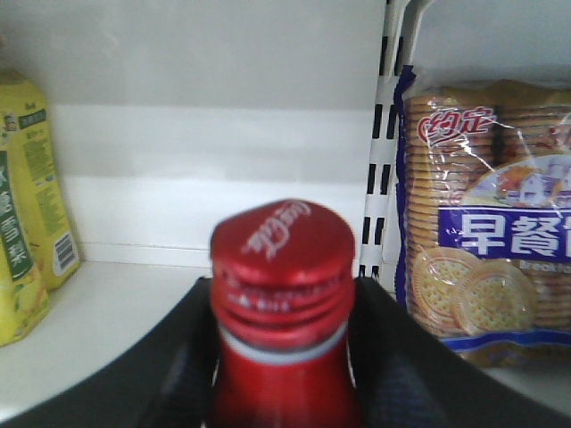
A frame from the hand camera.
**Question:** Need depth of the biscuit pack at pixel column 482, row 231 from the camera. Round it. Don't use digits.
**Answer:** Twenty-seven centimetres.

**Question:** Estimate how far the spot at pixel column 155, row 406 lies from the biscuit pack at pixel column 482, row 231 in the physical scene. Round it. Don't use digits.
**Answer:** Twenty-five centimetres.

**Question:** From where the camera stands, is the spot at pixel column 84, row 304 or the spot at pixel column 155, row 406 closer?
**Answer:** The spot at pixel column 155, row 406.

**Question:** the depth at the spot at pixel column 275, row 304? Round it. Don't use digits.
**Answer:** Eight centimetres.

**Question:** I need to know: is the spot at pixel column 416, row 25 nearer the camera than the spot at pixel column 319, row 350 is? Return a boolean.
**Answer:** False

**Question:** Find the distance between the spot at pixel column 120, row 163 and the camera. Round it. Don't use digits.
**Answer:** Thirty-eight centimetres.

